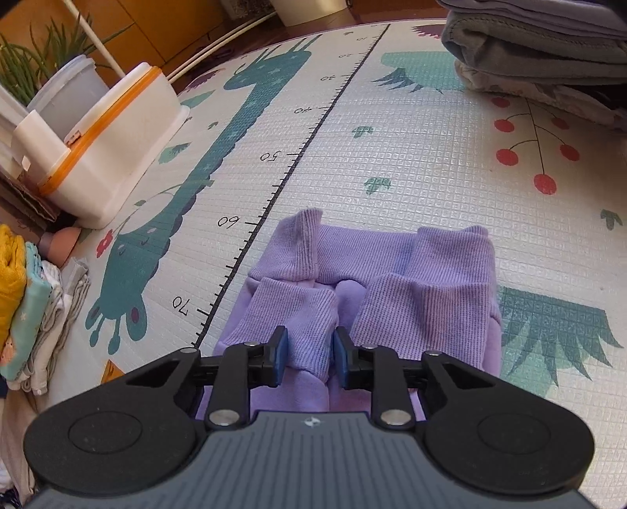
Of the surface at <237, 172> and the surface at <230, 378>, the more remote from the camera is the surface at <237, 172>.
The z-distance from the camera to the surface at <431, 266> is sixteen centimetres.
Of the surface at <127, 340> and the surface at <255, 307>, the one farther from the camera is the surface at <127, 340>.
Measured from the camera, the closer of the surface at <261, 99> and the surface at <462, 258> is the surface at <462, 258>.
